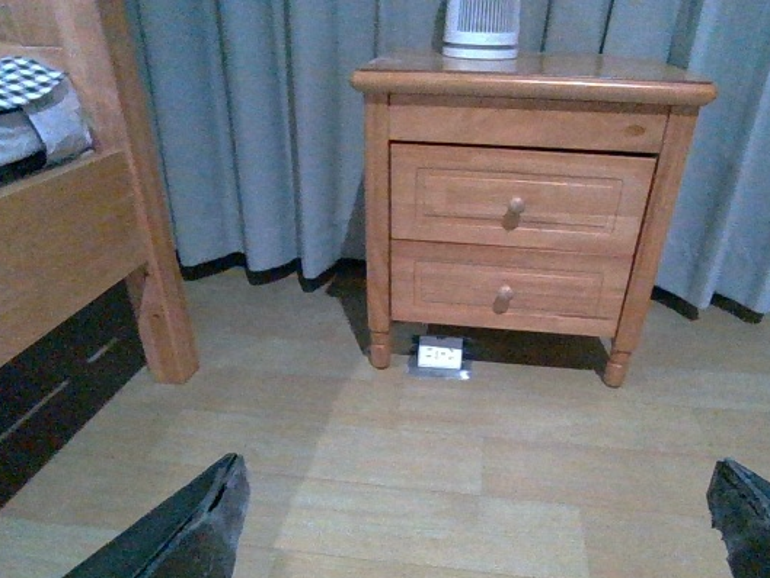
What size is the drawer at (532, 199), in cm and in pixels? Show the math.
Real size ≈ 36.2 cm
Edge pixels: (392, 191), (644, 207)
Size in pixels = √((644 − 392)² + (207 − 191)²) = 253 px
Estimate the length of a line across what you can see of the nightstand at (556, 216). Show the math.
Real size ≈ 43.3 cm
Edge pixels: (366, 201), (666, 226)
Size in pixels = √((666 − 366)² + (226 − 201)²) = 301 px
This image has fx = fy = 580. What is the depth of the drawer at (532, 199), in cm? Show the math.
Depth = focal length × real size ÷ size in pixels = 580 × 36.2 ÷ 253 = 83.0 cm
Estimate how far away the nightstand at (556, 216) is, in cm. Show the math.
Depth = focal length × real size ÷ size in pixels = 580 × 43.3 ÷ 301 = 83.4 cm
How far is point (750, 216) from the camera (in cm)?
112.0
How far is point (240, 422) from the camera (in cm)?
92.3
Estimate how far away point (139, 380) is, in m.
1.01
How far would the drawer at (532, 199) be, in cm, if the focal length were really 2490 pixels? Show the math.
Depth = focal length × real size ÷ size in pixels = 2490 × 36.2 ÷ 253 = 356.3 cm
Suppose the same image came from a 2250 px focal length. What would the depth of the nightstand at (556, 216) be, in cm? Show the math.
Depth = focal length × real size ÷ size in pixels = 2250 × 43.3 ÷ 301 = 323.7 cm
